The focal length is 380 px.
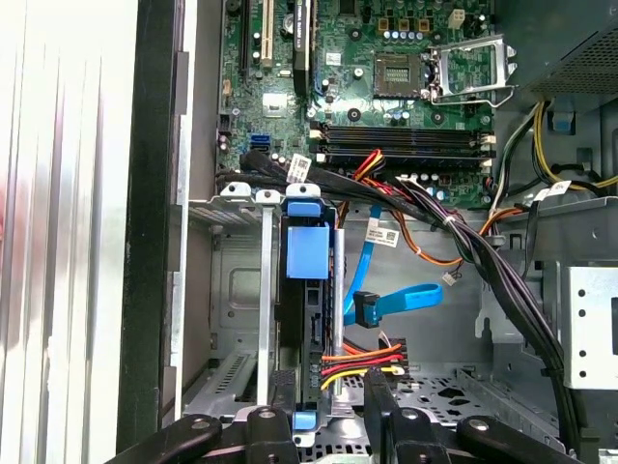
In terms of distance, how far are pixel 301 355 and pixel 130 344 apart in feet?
0.267

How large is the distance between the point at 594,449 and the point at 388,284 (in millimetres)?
182

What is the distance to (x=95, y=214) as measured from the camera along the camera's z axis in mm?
349

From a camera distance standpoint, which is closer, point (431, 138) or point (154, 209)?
point (154, 209)

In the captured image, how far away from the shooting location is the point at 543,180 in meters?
0.316

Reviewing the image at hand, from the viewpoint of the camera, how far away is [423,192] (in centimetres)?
28.6

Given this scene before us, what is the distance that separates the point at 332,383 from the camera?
19.7 cm

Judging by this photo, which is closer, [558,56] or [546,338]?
[546,338]

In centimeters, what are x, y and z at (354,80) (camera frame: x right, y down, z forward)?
(4.3, -13.9, 34.2)

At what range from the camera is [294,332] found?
19.6cm

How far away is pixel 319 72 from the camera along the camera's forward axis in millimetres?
340

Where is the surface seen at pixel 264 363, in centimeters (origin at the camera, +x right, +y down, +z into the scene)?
(-2.2, 6.4, 19.3)

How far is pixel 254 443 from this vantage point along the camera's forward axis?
0.308 feet

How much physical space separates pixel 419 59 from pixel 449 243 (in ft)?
0.550

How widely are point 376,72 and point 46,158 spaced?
1.026ft

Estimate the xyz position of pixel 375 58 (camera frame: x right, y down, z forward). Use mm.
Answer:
(61, -159, 342)

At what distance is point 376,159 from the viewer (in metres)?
0.274

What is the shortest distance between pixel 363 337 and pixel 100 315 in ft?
0.782

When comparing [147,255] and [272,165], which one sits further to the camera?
[272,165]

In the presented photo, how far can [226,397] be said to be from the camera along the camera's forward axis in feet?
0.740

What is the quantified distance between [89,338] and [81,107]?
21.4 centimetres

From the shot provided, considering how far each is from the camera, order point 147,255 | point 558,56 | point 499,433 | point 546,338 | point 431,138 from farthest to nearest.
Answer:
point 431,138
point 558,56
point 546,338
point 147,255
point 499,433

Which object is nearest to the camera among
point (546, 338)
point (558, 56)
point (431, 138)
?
point (546, 338)
